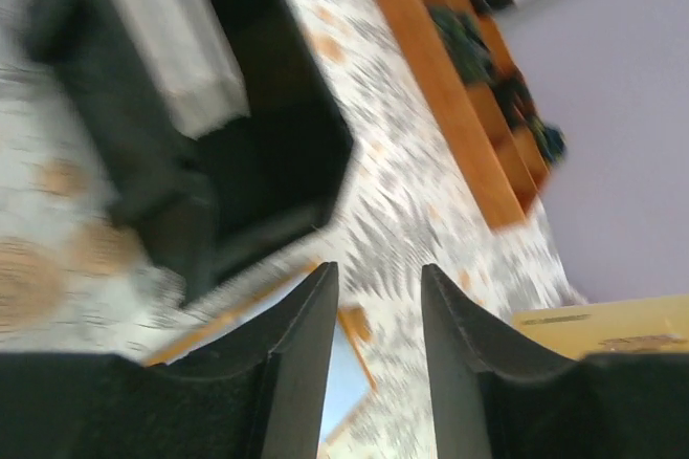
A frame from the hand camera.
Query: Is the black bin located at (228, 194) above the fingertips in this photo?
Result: Yes.
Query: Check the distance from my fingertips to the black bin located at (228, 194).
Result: Roughly 6.7 inches.
